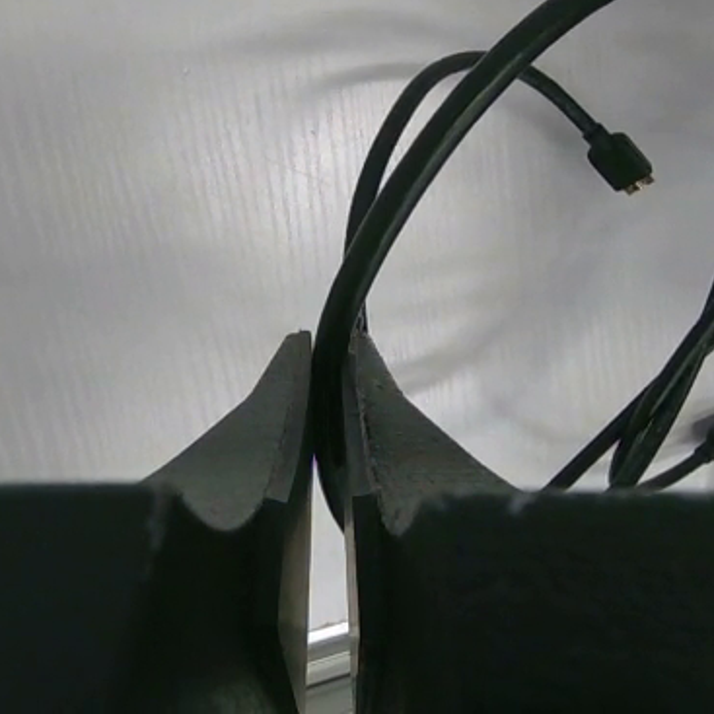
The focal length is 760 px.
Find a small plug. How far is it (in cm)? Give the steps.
Position in the image: (615, 158)
Edges: (593, 130), (642, 188)
Apparent size = √((642 - 593)² + (188 - 130)²) = 76 px
Actual size ≈ 2.8 cm
Depth = focal length × actual size / apparent size = 760 × 2.8 / 76 = 28.0 cm
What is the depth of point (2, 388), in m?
0.257
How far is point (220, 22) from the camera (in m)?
0.256
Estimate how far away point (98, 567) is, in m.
0.031
